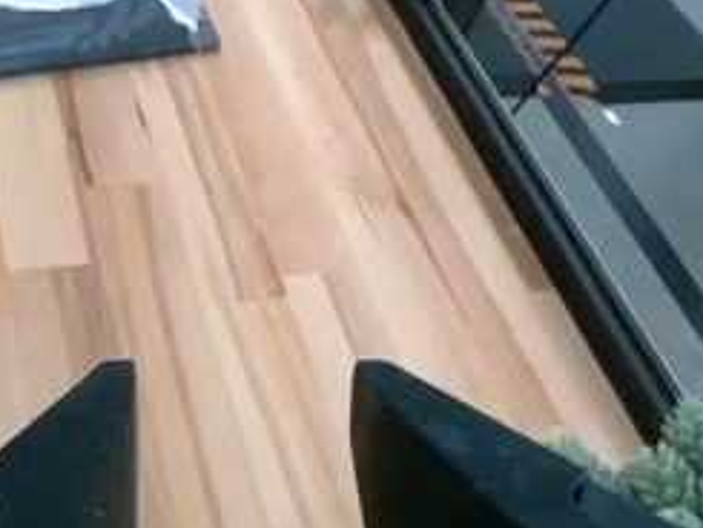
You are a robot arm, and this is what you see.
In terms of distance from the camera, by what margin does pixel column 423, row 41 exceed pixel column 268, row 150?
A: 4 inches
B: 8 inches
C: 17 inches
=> A: 4 inches
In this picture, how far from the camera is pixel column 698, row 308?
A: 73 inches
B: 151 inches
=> A: 73 inches
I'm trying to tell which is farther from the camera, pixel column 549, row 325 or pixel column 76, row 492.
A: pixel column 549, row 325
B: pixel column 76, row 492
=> A: pixel column 549, row 325
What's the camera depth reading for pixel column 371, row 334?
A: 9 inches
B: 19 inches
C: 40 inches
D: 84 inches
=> B: 19 inches
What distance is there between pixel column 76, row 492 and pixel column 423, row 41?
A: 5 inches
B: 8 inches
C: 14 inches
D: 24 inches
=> D: 24 inches
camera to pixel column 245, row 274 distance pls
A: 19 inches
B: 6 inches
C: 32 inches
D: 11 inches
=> A: 19 inches
